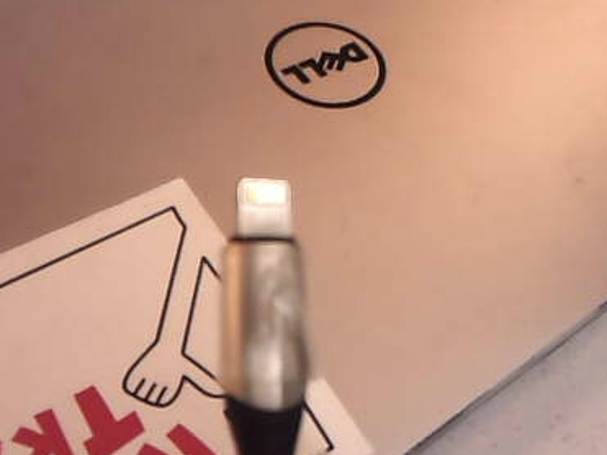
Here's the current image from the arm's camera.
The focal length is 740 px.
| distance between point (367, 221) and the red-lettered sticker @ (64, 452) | 95 mm |
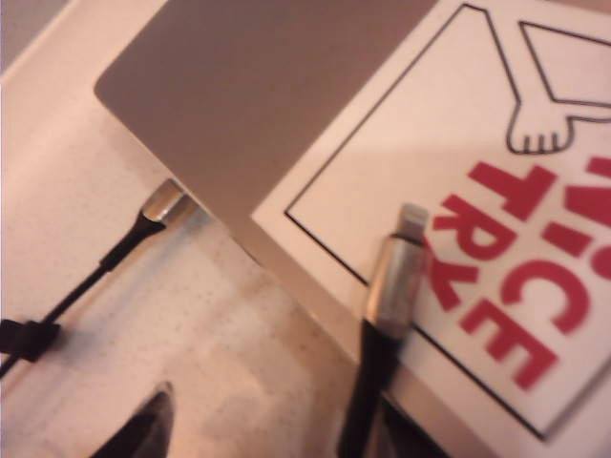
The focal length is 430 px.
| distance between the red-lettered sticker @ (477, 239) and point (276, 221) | 54 mm |
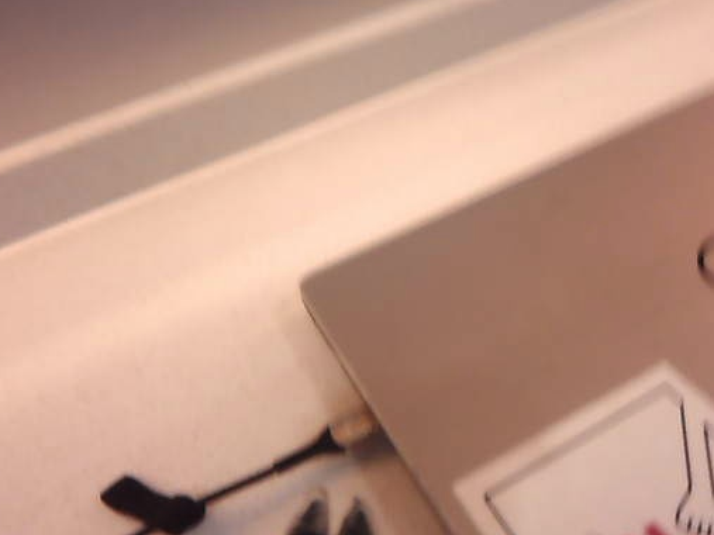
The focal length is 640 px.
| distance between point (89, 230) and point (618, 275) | 314 mm |
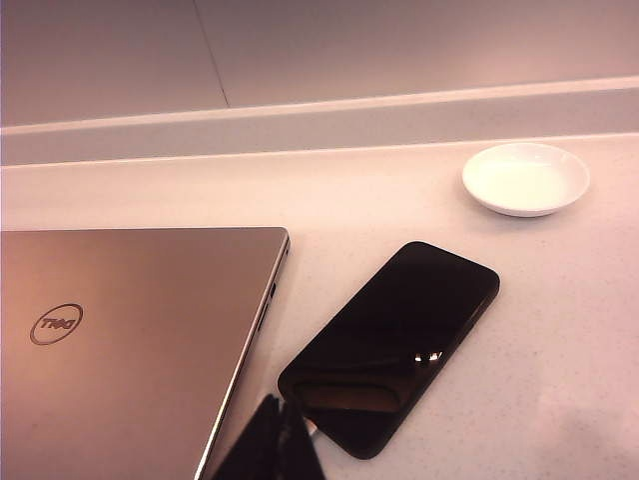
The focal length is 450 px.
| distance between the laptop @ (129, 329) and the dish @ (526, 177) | 361 mm |
